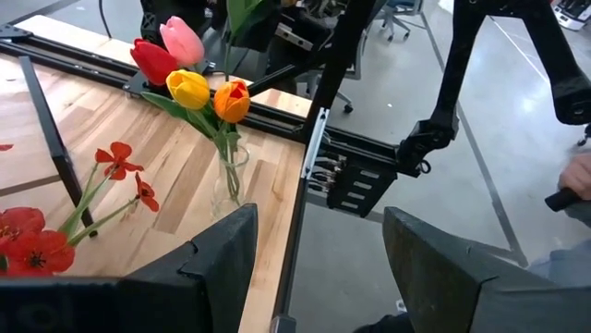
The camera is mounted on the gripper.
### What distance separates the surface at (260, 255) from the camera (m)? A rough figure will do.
Maybe 0.50 m.

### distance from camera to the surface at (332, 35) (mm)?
That's 524 mm.

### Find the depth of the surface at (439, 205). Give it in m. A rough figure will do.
Somewhere near 2.02 m.

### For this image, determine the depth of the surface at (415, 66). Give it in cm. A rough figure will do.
348 cm from the camera.

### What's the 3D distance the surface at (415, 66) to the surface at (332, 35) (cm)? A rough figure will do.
That's roughly 337 cm.

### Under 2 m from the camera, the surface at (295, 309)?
yes

